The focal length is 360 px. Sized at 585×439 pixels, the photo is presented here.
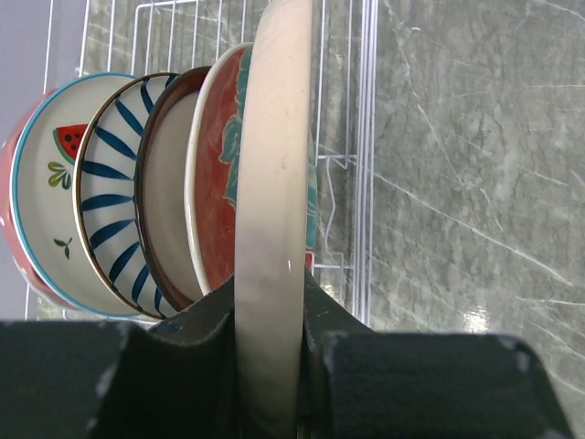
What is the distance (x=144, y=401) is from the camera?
1.60 inches

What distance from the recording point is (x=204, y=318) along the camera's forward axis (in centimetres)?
8.3

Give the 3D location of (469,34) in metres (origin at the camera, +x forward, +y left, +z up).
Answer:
(0.363, -0.183, 0.192)

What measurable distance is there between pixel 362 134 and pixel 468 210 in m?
0.132

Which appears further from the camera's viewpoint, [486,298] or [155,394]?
[486,298]

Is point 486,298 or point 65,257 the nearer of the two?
point 65,257

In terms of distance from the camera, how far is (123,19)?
0.454m

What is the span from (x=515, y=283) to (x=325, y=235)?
7.45 inches

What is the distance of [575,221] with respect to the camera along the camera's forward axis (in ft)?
1.090

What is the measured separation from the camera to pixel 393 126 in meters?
0.374

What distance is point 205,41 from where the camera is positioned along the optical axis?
1.404 feet

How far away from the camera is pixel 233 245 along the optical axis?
0.239 metres

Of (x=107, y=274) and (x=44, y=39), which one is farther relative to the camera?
(x=44, y=39)

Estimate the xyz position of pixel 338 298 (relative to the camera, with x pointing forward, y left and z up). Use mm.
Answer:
(376, -50, -81)

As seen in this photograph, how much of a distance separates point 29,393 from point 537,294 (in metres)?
0.402

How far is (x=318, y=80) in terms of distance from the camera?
39.5cm

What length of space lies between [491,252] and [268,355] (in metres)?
0.334

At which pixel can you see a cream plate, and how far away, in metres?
(271, 182), 0.079 metres

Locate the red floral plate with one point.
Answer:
(218, 182)
